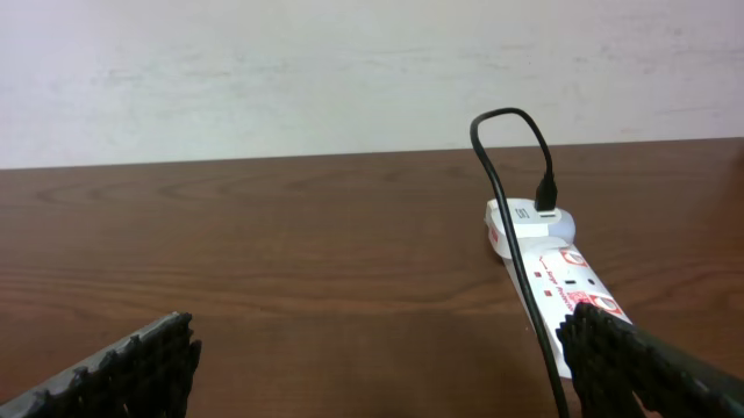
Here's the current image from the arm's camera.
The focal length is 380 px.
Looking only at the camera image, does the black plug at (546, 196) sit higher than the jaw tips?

Yes.

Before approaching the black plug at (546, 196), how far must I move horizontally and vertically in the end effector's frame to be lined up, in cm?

15.5 cm to the right; 5.7 cm down.

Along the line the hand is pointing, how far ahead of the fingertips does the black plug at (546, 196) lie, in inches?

9.2 in.

